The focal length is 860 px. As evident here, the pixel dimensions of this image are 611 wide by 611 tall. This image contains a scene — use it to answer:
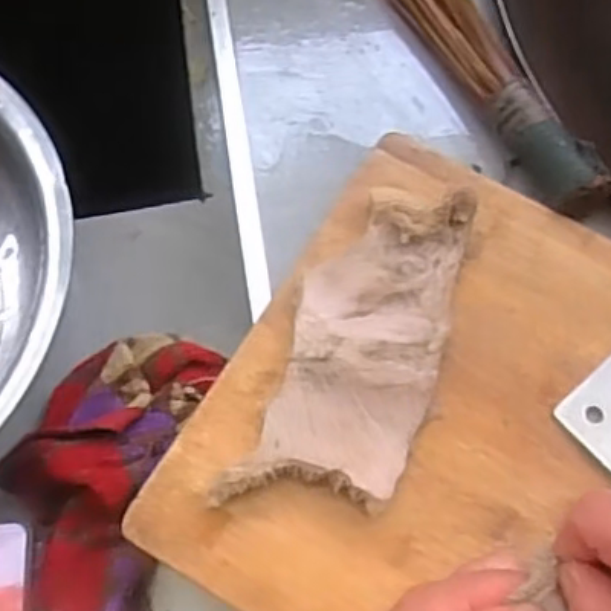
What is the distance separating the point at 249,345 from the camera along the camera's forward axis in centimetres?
51.2

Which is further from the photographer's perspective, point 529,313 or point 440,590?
point 529,313

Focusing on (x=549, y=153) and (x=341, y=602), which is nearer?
(x=341, y=602)

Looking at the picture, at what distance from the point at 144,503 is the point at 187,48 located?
399 millimetres

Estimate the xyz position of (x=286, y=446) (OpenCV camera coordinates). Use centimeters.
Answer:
(-1.0, 7.8, 46.9)

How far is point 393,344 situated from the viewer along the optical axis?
0.495m

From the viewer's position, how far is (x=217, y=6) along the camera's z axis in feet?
2.125

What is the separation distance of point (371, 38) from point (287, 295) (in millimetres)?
234

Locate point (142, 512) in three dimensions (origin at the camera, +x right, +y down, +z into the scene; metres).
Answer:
(-0.089, 0.114, 0.471)

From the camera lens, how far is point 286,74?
623 mm

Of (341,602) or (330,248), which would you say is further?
(330,248)

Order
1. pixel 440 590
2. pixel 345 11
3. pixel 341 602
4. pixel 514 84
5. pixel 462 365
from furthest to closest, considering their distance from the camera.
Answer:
pixel 345 11 → pixel 514 84 → pixel 462 365 → pixel 341 602 → pixel 440 590

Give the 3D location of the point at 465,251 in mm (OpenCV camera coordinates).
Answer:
(100, -34, 533)

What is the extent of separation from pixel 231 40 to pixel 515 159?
0.226 metres

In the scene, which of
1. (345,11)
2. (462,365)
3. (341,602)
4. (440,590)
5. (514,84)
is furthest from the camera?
(345,11)

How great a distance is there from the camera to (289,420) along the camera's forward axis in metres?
0.480

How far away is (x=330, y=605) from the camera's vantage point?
45.3cm

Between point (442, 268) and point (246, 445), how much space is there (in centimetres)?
15.9

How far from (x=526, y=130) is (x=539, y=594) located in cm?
34.2

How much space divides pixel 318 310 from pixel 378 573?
15.2cm

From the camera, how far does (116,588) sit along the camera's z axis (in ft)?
1.661

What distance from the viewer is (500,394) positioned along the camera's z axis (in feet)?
1.660

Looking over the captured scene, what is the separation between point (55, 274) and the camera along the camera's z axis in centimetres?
52.1
